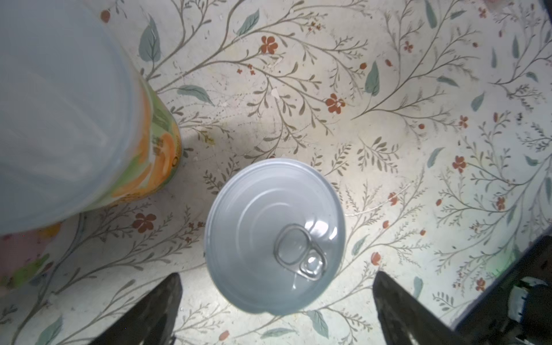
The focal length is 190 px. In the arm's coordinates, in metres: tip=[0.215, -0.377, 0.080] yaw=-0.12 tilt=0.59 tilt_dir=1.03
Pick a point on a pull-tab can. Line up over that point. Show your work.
Pull-tab can: at (274, 227)
Where the gripper would land: (271, 279)
Offset right in the picture ≈ 0.002 m
Offset up in the picture ≈ 0.024 m
Picture right, in the arm's axes = (cos(yaw), sin(yaw)) = (cos(-0.12), sin(-0.12)) = (0.993, -0.120)
Picture up, in the arm's axes = (-sin(yaw), cos(yaw)) = (0.120, 0.993)
Move = offset right × picture right + offset up × picture up = 0.002 × (0.993, -0.120) + 0.024 × (0.120, 0.993) = (0.005, 0.024) m
Goal = tip + move = (0.215, -0.377) + (0.005, 0.024) = (0.220, -0.353) m
Distance to move = √(0.005² + 0.024²) = 0.025 m
Already lined up (within 0.02 m)? 0.025 ≥ 0.02, so no
